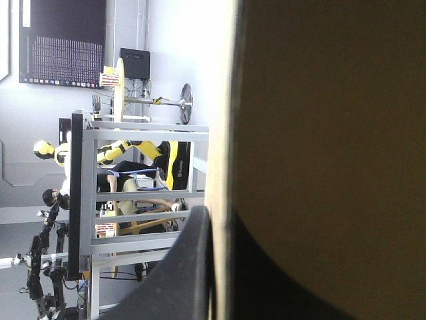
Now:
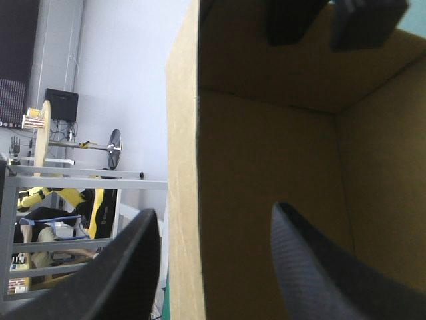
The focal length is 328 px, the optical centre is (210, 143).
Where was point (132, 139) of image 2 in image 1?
[202, 93]
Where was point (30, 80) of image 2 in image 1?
[105, 41]
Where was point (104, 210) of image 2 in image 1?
[179, 163]
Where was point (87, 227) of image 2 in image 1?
[165, 179]
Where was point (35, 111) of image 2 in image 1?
[110, 68]
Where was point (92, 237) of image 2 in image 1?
[170, 189]
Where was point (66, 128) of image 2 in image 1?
[141, 86]
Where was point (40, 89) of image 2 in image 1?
[115, 49]
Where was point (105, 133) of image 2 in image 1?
[177, 89]
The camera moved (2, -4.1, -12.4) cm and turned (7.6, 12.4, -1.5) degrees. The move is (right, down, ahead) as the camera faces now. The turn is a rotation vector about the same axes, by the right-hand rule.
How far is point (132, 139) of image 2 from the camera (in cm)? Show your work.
Match in image 1: (202, 93)
Lens distortion: small
Without the rotation = (202, 93) rotated by (-7.6, -12.4, 1.5) degrees = (131, 135)
Parallax in y = 135 − 139 = -4 px, too small to triangulate
Depth by eye ≈ 321.8 cm
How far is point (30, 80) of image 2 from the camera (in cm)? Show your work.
Match in image 1: (105, 41)
Lens distortion: small
Without the rotation = (105, 41) rotated by (-7.6, -12.4, 1.5) degrees = (27, 76)
Parallax in y = 76 − 80 = -4 px, too small to triangulate
Depth by eye ≈ 504.9 cm
